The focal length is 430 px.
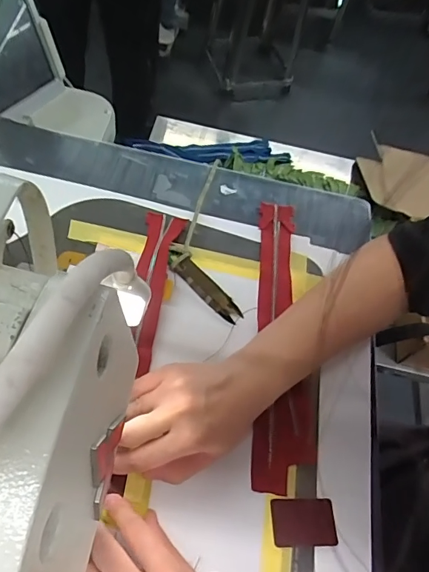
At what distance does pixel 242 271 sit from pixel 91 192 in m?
0.192

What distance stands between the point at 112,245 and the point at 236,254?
0.133 m

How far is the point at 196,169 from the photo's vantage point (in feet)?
1.756

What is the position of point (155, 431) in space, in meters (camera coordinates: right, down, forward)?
(-0.042, 0.105, 0.302)

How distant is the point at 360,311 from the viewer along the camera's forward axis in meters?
0.389

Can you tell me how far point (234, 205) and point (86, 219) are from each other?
170mm

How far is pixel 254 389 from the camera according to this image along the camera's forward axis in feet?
1.107

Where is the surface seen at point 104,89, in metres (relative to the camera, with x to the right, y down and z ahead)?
(-0.537, -0.946, 2.178)

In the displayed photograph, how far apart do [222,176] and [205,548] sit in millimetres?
396

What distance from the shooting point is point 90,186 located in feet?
1.621

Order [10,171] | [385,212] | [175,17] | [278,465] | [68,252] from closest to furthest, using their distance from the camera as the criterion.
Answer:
[278,465], [68,252], [10,171], [385,212], [175,17]

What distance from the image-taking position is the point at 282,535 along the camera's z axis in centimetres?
32.8

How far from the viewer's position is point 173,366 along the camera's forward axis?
33.4 cm

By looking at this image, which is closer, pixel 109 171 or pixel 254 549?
pixel 254 549

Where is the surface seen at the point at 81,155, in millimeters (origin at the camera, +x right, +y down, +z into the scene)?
(-158, -153, 522)

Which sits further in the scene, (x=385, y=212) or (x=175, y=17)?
(x=175, y=17)

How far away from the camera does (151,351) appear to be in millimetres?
389

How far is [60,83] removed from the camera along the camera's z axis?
71.7 centimetres

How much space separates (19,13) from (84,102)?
0.493 ft

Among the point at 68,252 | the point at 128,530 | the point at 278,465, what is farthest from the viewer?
the point at 68,252

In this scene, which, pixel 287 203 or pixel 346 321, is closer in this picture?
pixel 346 321

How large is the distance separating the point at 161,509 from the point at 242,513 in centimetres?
6.4

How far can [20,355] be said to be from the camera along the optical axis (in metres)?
0.096
